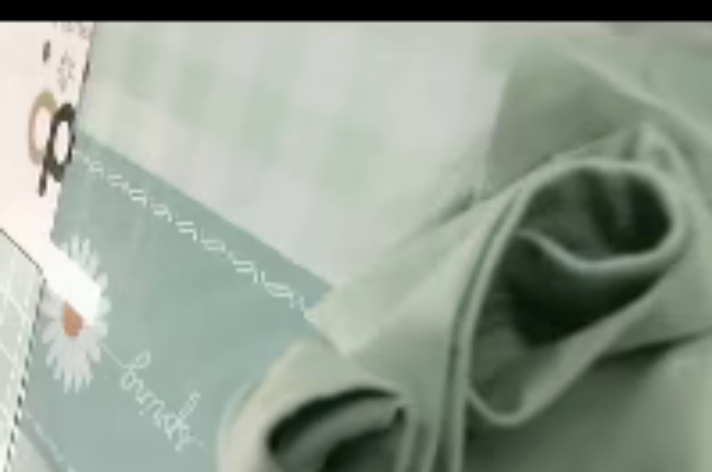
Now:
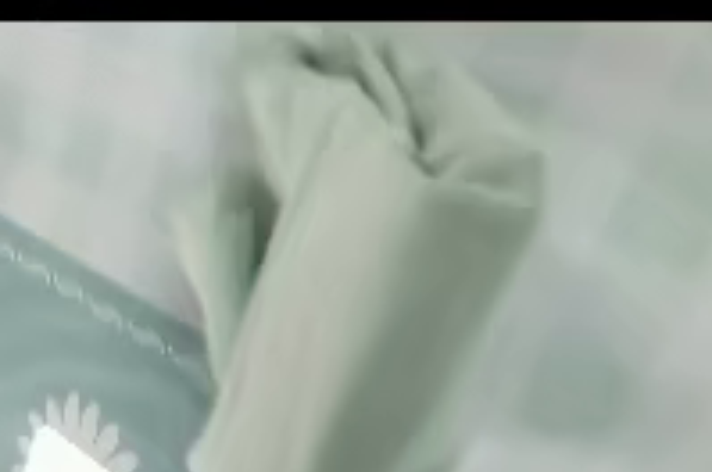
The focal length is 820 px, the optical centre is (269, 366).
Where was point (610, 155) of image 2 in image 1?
out of view
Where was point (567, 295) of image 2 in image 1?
out of view
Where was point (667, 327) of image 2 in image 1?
out of view
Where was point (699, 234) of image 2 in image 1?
out of view
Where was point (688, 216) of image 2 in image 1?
out of view
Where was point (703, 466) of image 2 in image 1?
out of view
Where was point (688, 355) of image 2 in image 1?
out of view
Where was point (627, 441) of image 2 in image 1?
out of view
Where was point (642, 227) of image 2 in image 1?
out of view
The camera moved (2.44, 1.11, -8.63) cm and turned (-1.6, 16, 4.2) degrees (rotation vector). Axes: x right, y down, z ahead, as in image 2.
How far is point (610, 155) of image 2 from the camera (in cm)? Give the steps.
In image 1: out of view, so can't triangulate
Depth ≈ 31.4 cm
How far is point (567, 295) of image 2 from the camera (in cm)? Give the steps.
In image 1: out of view, so can't triangulate
Depth ≈ 33.3 cm
